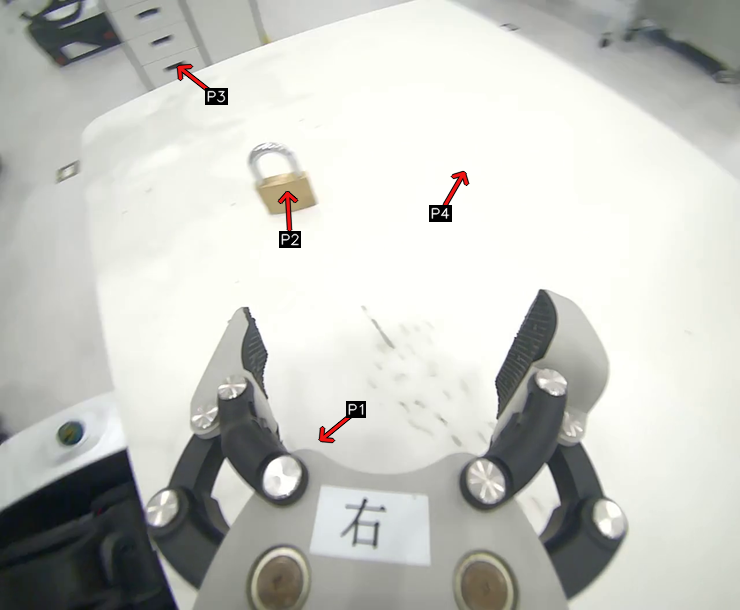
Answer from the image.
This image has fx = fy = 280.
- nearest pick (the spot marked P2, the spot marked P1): spot marked P1
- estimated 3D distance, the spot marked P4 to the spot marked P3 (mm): 2238
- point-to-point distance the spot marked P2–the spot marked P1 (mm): 192
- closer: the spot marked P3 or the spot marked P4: spot marked P4
